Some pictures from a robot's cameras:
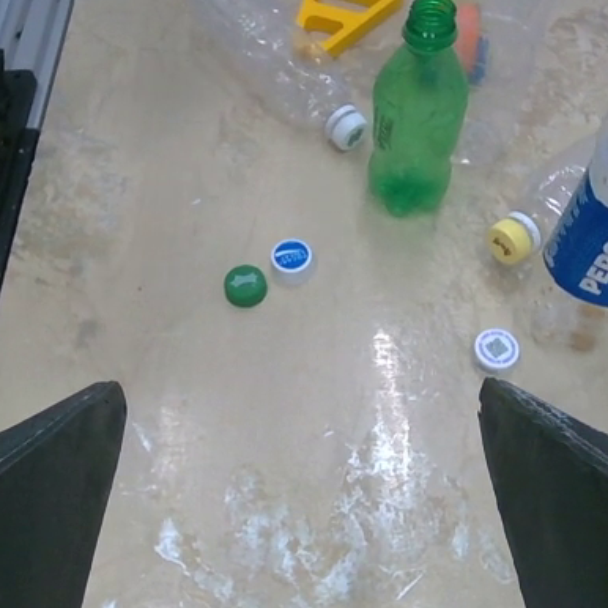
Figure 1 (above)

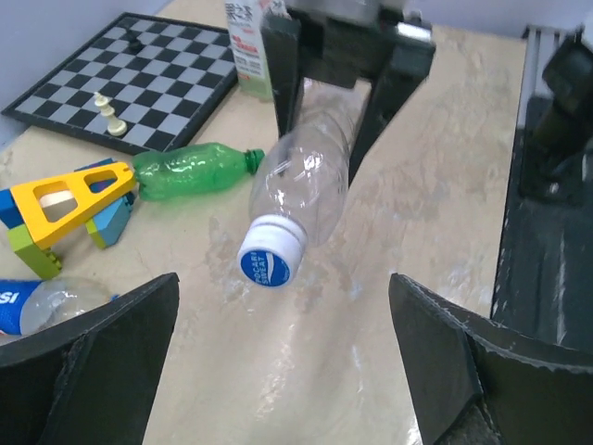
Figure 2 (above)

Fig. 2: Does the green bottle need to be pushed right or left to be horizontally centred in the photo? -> right
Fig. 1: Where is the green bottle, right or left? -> right
